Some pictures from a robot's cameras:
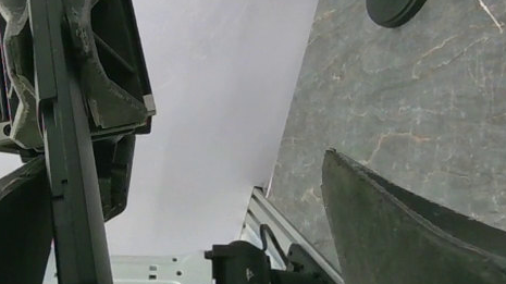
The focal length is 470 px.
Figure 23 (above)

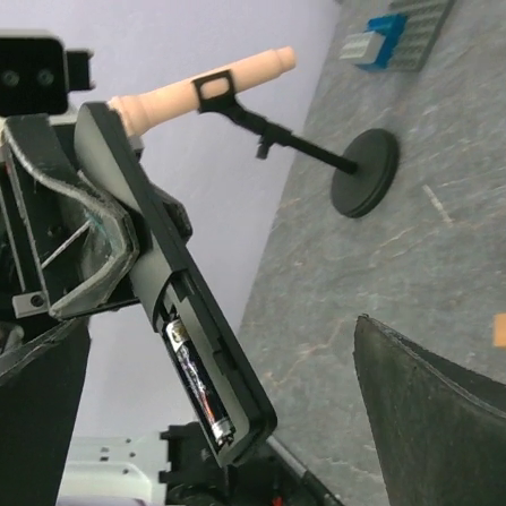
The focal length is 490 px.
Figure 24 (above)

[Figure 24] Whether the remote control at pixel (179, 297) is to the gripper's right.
no
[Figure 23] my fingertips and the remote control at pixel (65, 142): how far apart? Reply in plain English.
4.4 cm from the fingertips.
